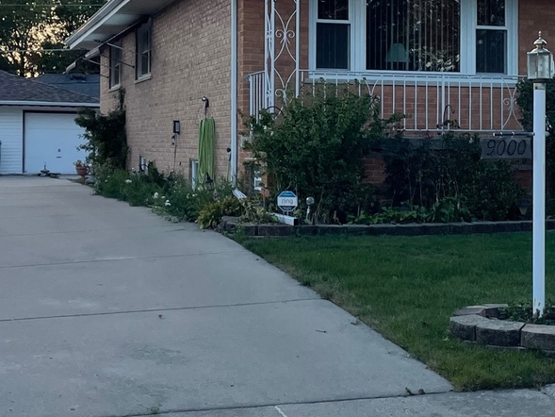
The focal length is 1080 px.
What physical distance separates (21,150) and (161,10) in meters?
16.4

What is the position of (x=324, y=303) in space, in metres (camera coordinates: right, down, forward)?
(0.38, 0.74, 8.63)

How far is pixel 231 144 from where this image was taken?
14.6m

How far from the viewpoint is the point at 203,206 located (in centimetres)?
1417

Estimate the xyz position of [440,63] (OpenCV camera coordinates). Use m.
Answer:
(2.20, -1.95, 14.40)

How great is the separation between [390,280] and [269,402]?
10.9 ft

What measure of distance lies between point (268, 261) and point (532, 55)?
4068 mm

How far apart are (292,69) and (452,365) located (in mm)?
7948

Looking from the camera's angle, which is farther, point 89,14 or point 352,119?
point 89,14

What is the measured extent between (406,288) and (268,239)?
319 cm

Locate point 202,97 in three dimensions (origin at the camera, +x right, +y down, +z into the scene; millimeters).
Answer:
(-1134, -1683, 16460)

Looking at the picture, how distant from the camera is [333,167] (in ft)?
40.4

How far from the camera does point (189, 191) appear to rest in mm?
15518

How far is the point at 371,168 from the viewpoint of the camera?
44.3 ft

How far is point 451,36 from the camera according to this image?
14451 millimetres

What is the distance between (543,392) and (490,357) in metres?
0.60

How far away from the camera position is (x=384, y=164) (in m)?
13.4

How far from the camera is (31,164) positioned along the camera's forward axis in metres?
35.6

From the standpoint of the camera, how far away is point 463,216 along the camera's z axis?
1273 centimetres
